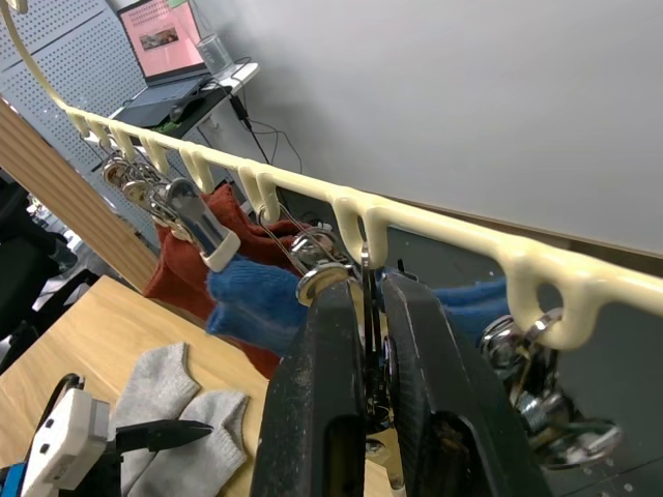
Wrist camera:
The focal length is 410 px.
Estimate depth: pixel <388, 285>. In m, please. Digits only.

0.088

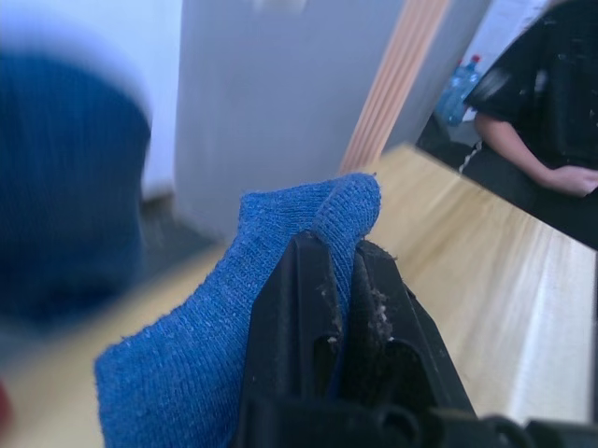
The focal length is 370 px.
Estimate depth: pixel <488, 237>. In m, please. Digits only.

0.422

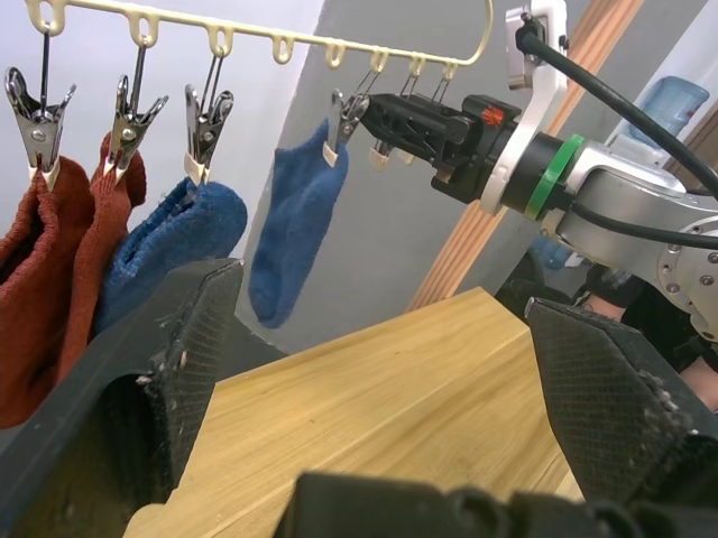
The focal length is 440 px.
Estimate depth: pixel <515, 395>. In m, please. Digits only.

0.495

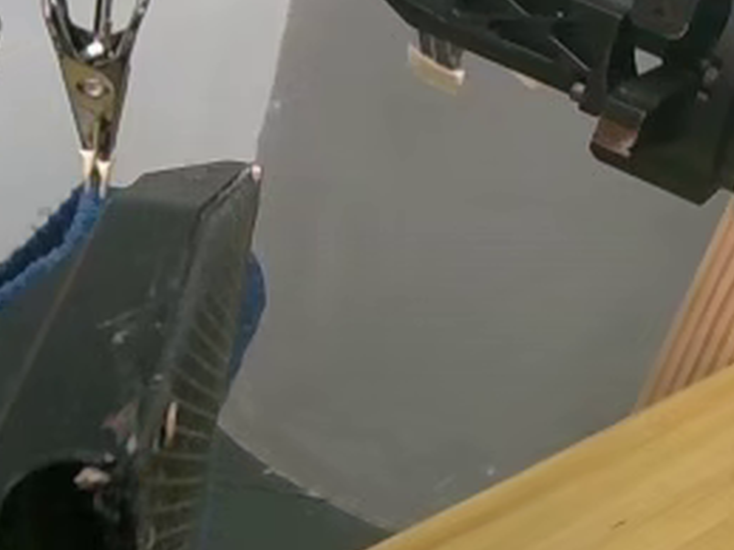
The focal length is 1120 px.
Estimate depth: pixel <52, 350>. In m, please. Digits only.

0.070

